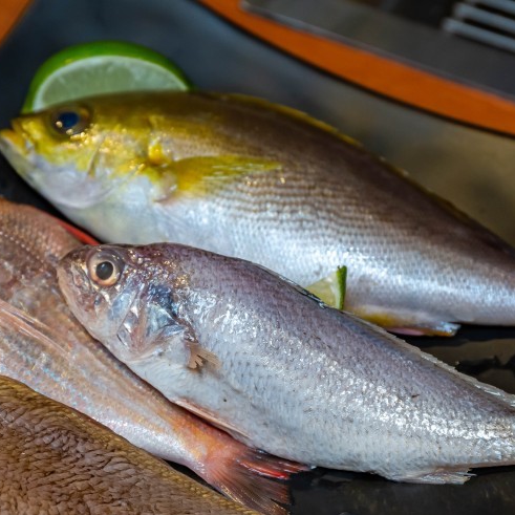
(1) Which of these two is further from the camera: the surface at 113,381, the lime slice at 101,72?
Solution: The lime slice at 101,72.
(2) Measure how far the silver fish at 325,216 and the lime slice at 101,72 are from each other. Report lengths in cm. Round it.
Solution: 11cm.
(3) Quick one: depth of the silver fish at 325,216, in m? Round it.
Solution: 0.41m.
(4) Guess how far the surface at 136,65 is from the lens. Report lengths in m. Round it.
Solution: 0.47m.
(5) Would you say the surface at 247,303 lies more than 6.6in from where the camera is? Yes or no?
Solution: Yes.
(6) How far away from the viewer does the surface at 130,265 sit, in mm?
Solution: 376mm.
